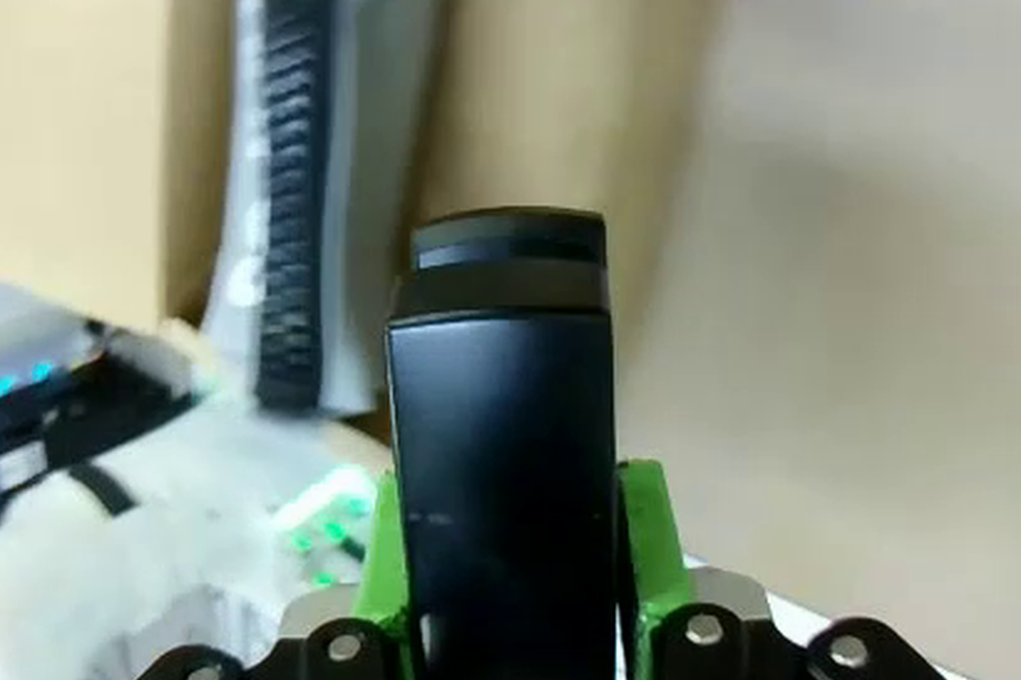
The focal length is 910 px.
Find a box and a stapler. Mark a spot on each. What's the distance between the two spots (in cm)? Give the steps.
Box: at (50, 63), depth ≈ 36.7 cm
Stapler: at (500, 512), depth ≈ 11.2 cm
Gap across the image ≈ 23.3 cm
Depth gap = 36.7 - 11.2 = 25.5 cm
Distance = sqrt(gap across the image^2 + depth gap^2) = sqrt(23.3^2 + 25.5^2) = 34.5 cm
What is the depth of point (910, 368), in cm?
29.4
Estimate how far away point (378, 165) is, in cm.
30.5
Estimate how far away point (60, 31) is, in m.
0.360
